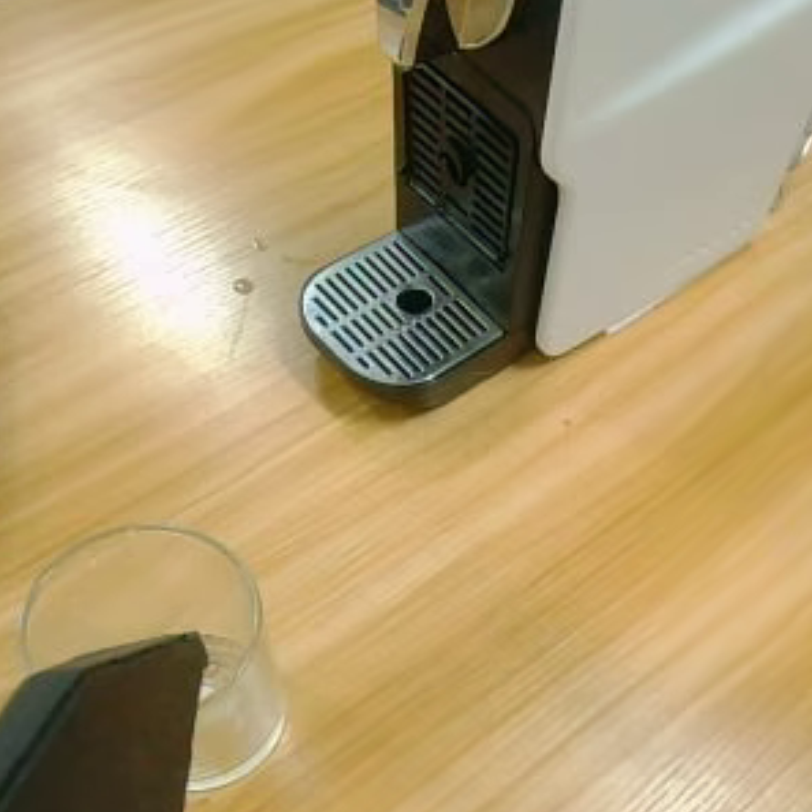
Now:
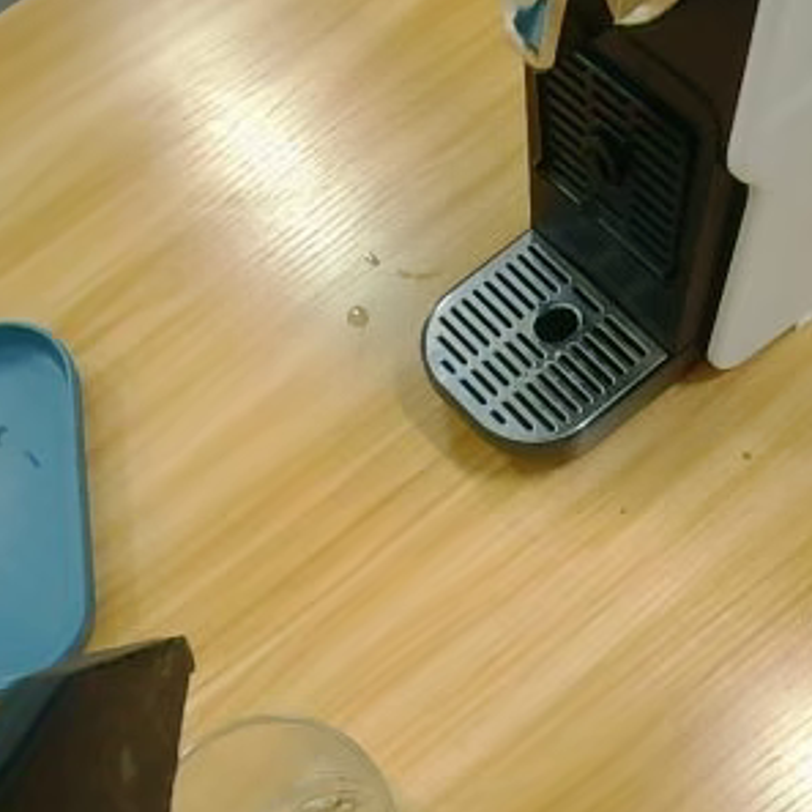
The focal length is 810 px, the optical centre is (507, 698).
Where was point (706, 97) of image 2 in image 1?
[526, 109]
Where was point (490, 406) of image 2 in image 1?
[357, 354]
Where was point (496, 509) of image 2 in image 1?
[359, 444]
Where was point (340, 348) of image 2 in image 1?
[226, 308]
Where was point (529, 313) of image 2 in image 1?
[391, 289]
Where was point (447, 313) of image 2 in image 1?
[322, 282]
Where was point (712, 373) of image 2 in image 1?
[539, 359]
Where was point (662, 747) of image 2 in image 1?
[495, 635]
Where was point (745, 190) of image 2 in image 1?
[556, 188]
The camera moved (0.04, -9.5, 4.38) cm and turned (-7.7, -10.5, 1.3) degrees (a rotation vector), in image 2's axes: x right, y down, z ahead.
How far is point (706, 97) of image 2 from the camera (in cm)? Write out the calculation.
Match in image 1: (526, 109)
Lens distortion: small
Corrected for the turn = (526, 109) rotated by (7.7, 10.5, -1.3) degrees = (672, -95)
Disparity in y = -95 - 97 = -192 px
Pixels from centre = -95 - 698 = -793 px
Depth = (focal length * move down - pixels from centre * move ahead) / disparity = (810 * (-9.5) - (-793) * 4.38) / (-192) = (-7695 - (-3473.34)) / (-192) = -4221.66 / (-192) = 22.0 cm
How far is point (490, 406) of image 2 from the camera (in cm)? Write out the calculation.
Match in image 1: (357, 354)
Lens distortion: small
Corrected for the turn = (357, 354) rotated by (7.7, 10.5, -1.3) degrees = (493, 227)
Disparity in y = 227 - 406 = -179 px
Pixels from centre = 227 - 698 = -471 px
Depth = (focal length * move down - pixels from centre * move ahead) / disparity = (810 * (-9.5) - (-471) * 4.38) / (-179) = (-7695 - (-2062.98)) / (-179) = -5632.02 / (-179) = 31.5 cm
